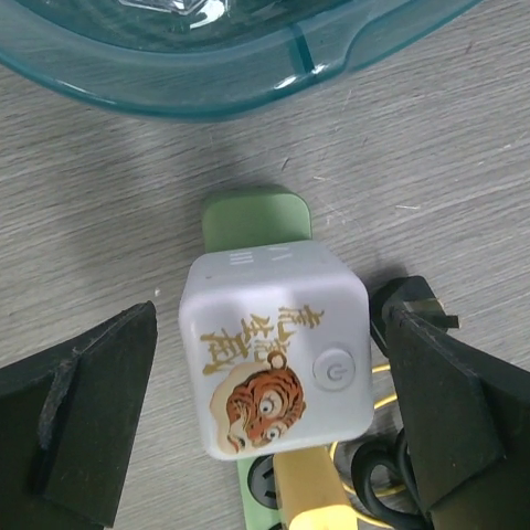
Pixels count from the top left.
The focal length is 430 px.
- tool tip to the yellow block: 8 centimetres.
